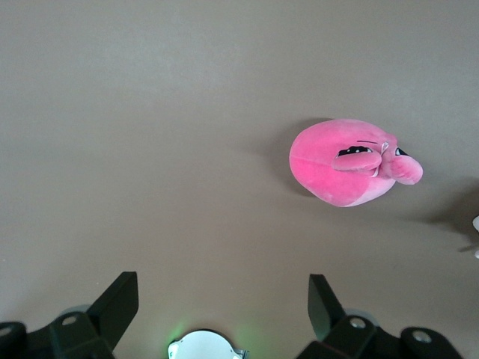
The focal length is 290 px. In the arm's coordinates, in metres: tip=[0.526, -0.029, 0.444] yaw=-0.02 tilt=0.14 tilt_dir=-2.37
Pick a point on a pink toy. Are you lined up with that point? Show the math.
Pink toy: pixel (346, 161)
Spot straight below the gripper: (257, 173)
Error right in the picture ≈ 0.130 m
Error up in the picture ≈ 0.045 m
Picture right, in the arm's axes = (cos(yaw), sin(yaw)) = (cos(-0.02), sin(-0.02)) = (1.000, -0.020)
Picture up, in the arm's axes = (-sin(yaw), cos(yaw)) = (0.020, 1.000)
Move = error right · picture right + error up · picture up = 0.130 · (1.000, -0.020) + 0.045 · (0.020, 1.000) = (0.131, 0.042) m
New position = tip + move = (0.526, -0.029) + (0.131, 0.042) = (0.657, 0.013) m
Length of the move = √(0.131² + 0.042²) = 0.138 m
Lined up (within 0.02 m)? 0.138 ≥ 0.02, so no
